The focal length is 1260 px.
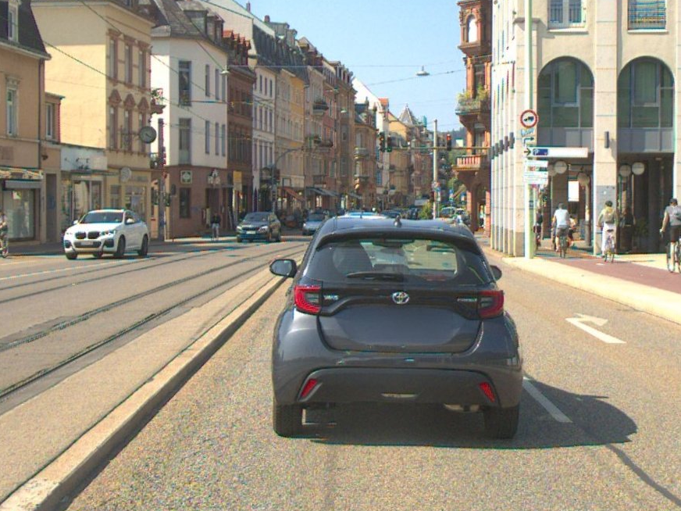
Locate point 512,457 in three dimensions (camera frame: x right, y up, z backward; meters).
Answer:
(1.11, -1.25, -8.17)

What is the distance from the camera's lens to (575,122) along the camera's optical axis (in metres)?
44.9

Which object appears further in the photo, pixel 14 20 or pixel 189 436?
pixel 14 20

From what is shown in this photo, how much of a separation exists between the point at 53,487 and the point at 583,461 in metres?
3.33

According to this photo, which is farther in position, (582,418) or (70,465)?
(582,418)

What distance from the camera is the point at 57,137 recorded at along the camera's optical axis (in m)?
60.4

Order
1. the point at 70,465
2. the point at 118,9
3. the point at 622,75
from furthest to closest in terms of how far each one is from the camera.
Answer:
the point at 118,9 > the point at 622,75 > the point at 70,465

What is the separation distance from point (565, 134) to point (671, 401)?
3506 cm

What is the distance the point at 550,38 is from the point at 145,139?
99.6 feet

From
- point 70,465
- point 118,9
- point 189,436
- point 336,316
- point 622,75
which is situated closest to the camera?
point 70,465

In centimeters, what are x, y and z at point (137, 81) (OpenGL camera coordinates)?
(-1155, 942, -7179)

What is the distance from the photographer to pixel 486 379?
831cm

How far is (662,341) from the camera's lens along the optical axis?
16.0m

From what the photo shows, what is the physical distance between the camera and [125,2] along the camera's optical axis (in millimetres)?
70408

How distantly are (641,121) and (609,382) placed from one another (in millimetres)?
34453

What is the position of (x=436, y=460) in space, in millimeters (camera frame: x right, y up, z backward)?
(603, -1229, -7971)

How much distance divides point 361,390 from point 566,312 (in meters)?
12.7

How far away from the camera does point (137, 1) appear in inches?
2836

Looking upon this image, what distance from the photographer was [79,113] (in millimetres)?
66840

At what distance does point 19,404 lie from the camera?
9.72m

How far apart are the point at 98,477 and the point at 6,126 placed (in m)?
48.8

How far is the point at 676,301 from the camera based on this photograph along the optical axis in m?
20.2

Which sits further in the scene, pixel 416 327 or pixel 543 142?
pixel 543 142
